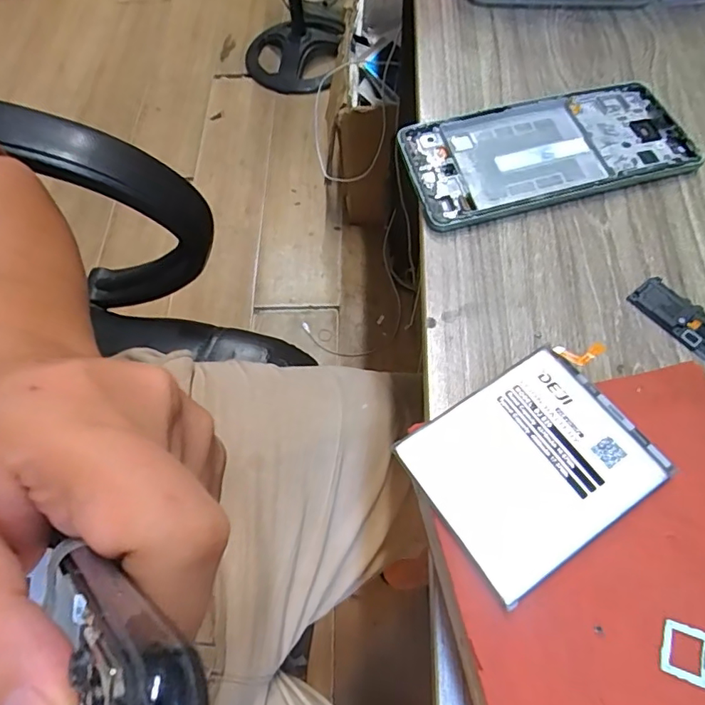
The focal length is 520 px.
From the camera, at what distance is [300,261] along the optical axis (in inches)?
46.73

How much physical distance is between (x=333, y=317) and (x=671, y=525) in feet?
3.135

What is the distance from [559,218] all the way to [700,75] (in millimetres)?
155

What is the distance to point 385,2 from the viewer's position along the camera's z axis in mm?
1129

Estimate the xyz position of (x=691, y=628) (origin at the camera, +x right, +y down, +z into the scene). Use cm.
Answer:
(10.3, 8.4, 15.6)

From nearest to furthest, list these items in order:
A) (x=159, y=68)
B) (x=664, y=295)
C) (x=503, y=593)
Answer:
(x=503, y=593)
(x=664, y=295)
(x=159, y=68)

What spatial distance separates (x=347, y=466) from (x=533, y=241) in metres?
0.221

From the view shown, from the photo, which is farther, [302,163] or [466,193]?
[302,163]

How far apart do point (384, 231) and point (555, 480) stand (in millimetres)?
1028

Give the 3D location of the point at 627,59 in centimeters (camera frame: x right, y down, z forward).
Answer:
(17.4, -18.6, 32.6)

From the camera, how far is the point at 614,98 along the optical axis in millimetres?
303

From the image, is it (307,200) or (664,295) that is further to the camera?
(307,200)

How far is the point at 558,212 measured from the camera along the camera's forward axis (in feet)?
0.912

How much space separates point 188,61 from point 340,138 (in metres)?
0.781

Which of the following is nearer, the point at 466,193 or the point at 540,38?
the point at 466,193

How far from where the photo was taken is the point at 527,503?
172 mm

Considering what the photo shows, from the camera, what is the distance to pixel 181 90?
1417 millimetres

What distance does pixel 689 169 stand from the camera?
11.03 inches

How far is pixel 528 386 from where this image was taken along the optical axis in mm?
189

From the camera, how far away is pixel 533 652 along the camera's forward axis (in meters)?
0.153

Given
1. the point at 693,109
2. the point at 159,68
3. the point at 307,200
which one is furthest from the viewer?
the point at 159,68

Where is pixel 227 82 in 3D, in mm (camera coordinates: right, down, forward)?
(-352, -762, 1461)
